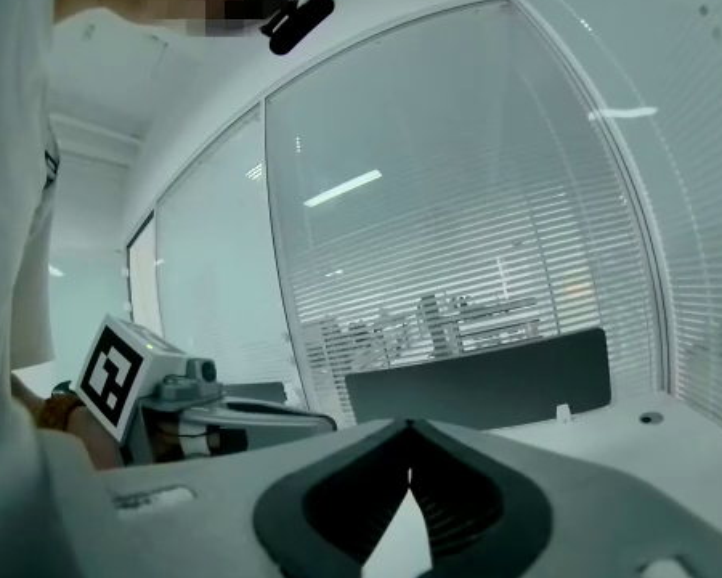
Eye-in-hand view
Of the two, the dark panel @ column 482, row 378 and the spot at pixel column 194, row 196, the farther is the spot at pixel column 194, row 196.
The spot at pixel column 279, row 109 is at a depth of 102.2 centimeters.
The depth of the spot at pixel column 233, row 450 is 13.2 centimeters.
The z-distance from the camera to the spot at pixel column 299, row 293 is 92.1 centimeters.
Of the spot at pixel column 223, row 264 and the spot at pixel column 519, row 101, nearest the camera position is the spot at pixel column 519, row 101.
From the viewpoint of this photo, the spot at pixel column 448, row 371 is 63.7 centimeters away.
